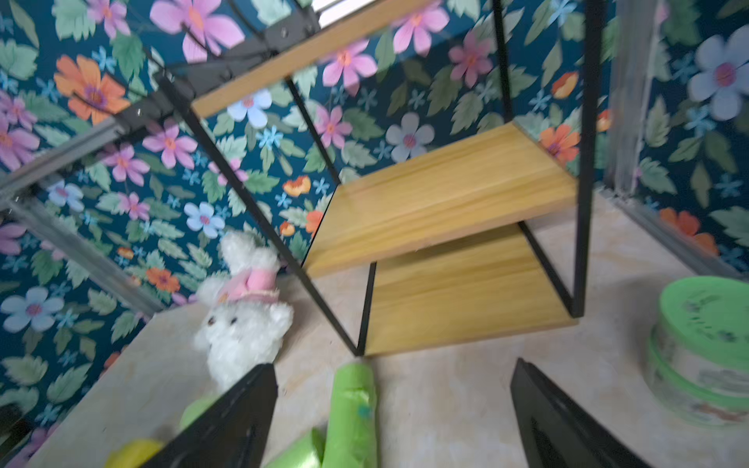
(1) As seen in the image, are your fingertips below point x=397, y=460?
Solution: No.
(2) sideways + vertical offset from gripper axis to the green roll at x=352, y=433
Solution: 41 mm to the left; 205 mm down.
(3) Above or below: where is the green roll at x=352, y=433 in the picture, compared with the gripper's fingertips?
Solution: Below.
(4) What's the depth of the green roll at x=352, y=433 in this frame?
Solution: 266 mm.
